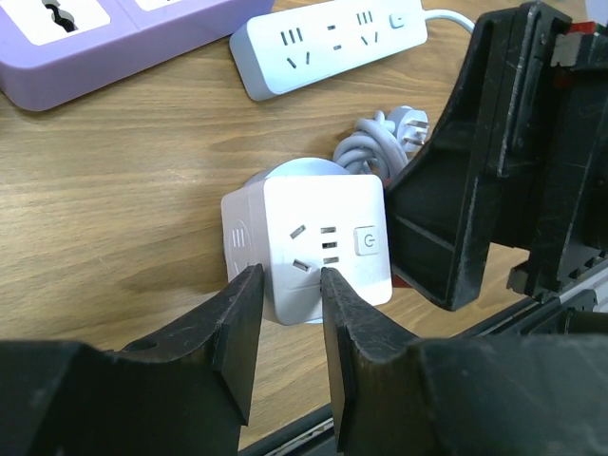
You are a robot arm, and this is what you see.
Operator: Measured horizontally, which is nearer the left border of the photo: the purple strip at 85,38 or the white cube socket?
1. the purple strip
2. the white cube socket
Robot: 1
Operator: To slide the white cube socket away from the purple strip at 85,38, which way do I push it, left or right, from the camera's view?
1. left
2. right
Robot: 2
